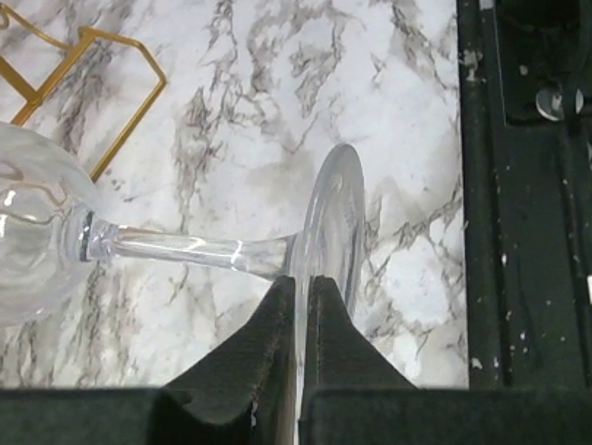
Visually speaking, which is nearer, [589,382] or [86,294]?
[589,382]

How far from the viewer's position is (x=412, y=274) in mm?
358

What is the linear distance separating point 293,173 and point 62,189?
249 mm

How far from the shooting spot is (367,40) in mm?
452

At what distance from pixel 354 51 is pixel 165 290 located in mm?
232

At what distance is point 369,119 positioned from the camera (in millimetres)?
419

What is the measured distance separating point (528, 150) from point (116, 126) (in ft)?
1.071

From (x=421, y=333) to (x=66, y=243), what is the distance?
0.228 meters

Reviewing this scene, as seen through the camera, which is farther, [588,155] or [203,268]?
[203,268]

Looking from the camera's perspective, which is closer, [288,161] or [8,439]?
[8,439]

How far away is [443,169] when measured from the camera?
38.4 cm

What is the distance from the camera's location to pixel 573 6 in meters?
0.373

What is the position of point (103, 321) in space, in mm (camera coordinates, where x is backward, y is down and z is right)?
(-407, 69, -134)

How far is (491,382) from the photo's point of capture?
319 mm

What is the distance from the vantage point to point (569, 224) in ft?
1.126

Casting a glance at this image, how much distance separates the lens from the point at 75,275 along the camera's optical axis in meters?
0.181

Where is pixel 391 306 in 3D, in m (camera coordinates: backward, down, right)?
(-0.353, 0.052, 0.059)

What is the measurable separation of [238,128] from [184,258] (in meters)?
0.291

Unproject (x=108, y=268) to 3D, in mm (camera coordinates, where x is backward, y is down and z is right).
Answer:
(-426, 33, -136)

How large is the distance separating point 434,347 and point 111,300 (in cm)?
22.6

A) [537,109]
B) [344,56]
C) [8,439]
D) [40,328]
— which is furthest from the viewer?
[344,56]

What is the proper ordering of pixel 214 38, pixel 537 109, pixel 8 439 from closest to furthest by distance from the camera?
pixel 8 439 < pixel 537 109 < pixel 214 38

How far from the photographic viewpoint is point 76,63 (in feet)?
1.756
